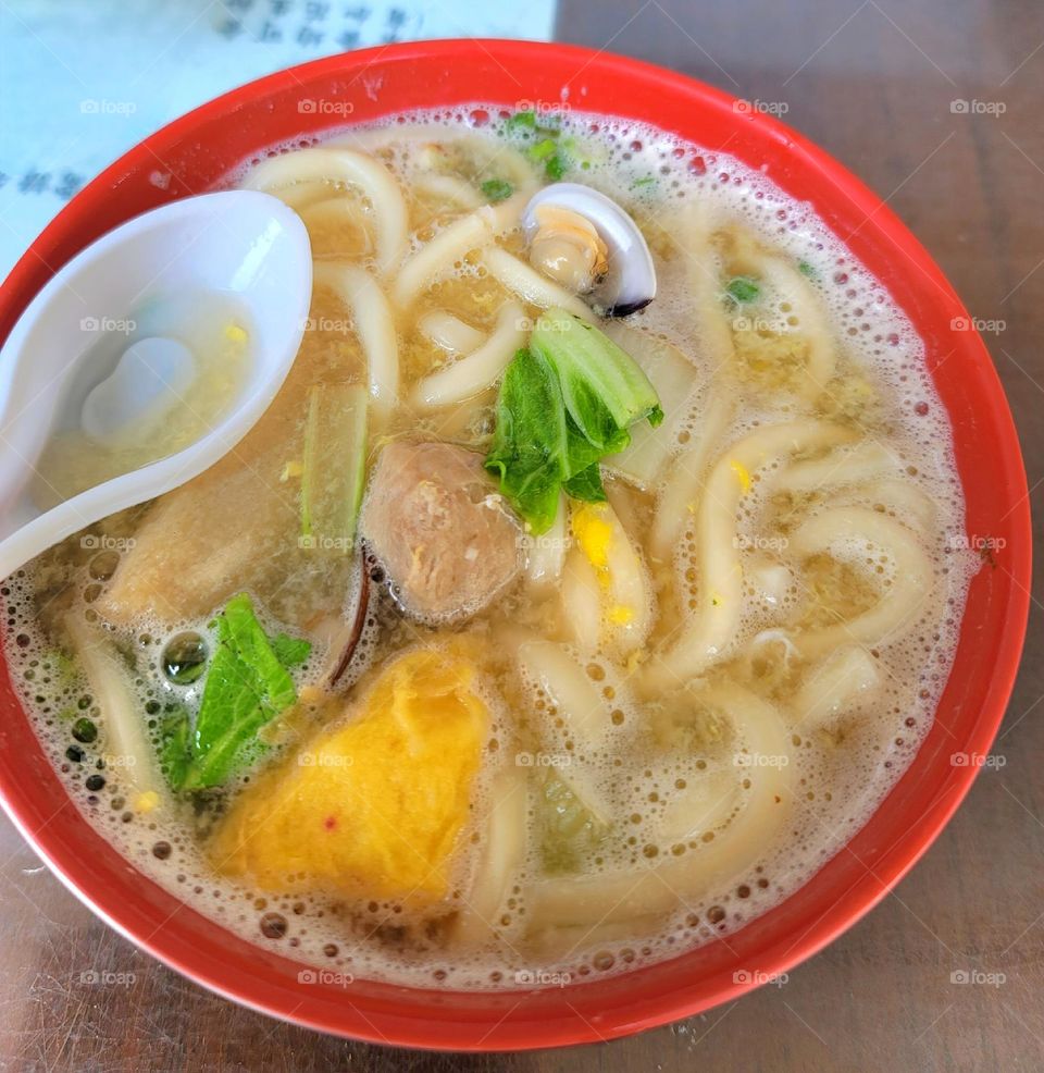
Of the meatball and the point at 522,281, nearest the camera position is the meatball.
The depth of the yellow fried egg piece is 8 in.
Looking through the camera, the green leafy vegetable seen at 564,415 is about 9 in away.
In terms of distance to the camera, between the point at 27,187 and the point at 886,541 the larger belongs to the point at 27,187.
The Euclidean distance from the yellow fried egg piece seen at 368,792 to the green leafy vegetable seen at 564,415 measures 3 in.
